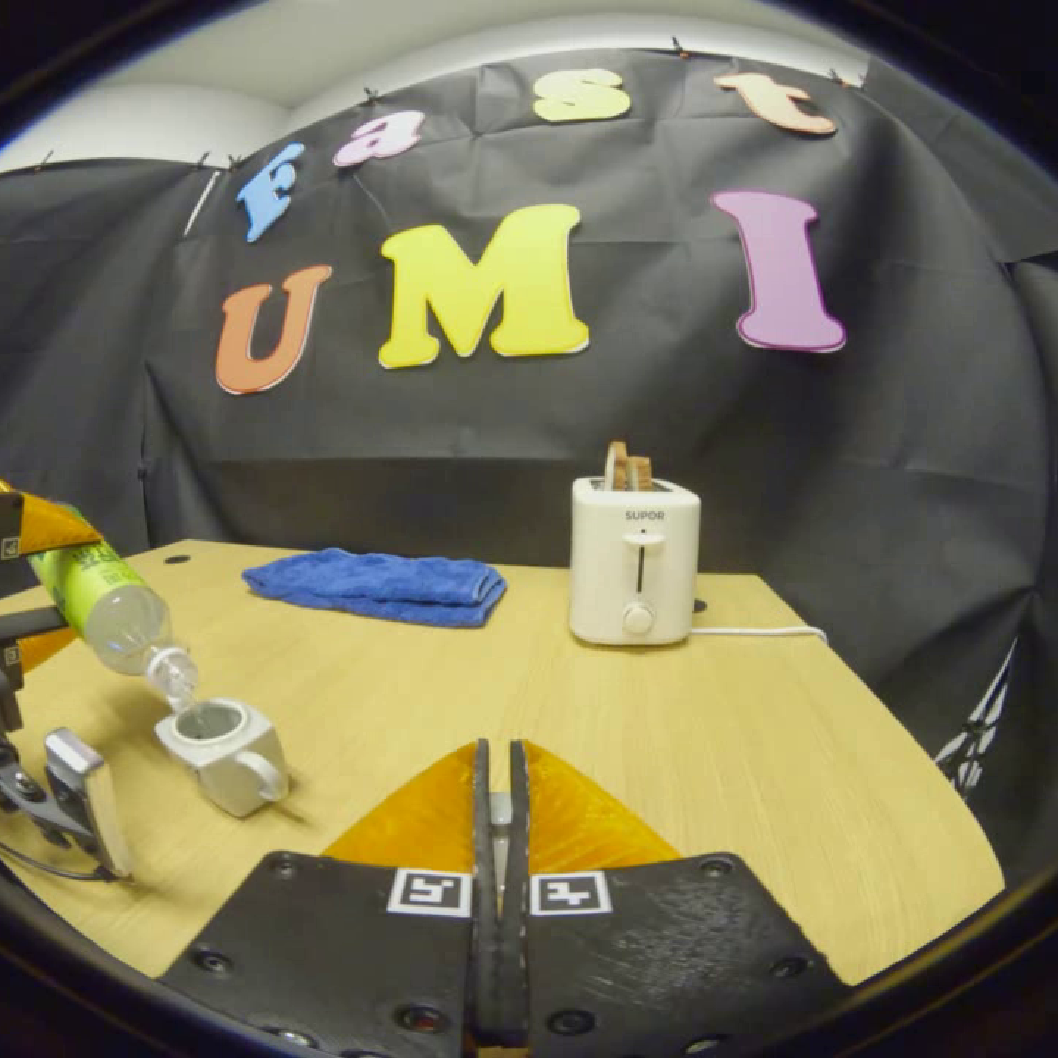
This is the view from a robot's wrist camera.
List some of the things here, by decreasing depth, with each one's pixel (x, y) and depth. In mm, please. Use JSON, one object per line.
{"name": "orange letter", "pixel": [237, 372], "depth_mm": 795}
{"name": "yellow letter", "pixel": [523, 263], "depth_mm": 583}
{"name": "blue towel", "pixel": [445, 592], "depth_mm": 525}
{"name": "pink letter", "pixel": [786, 310], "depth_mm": 438}
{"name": "white toaster", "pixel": [634, 554], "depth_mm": 405}
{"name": "white mug", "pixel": [235, 753], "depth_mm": 181}

